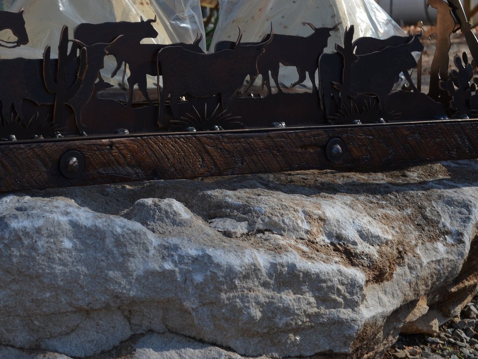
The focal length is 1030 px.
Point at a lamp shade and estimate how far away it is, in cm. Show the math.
Location: (299, 6)
Edges: (221, 3), (387, 14)
Apparent size = √((387 − 221)² + (14 − 3)²) = 166 px
Real size ≈ 30.1 cm
Distance from the camera = focal length × real size ÷ apparent size = 1030 × 30.1 ÷ 166 = 186.8 cm
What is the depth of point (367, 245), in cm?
153.1
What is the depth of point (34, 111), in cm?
150.2
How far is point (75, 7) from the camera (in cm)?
174.8
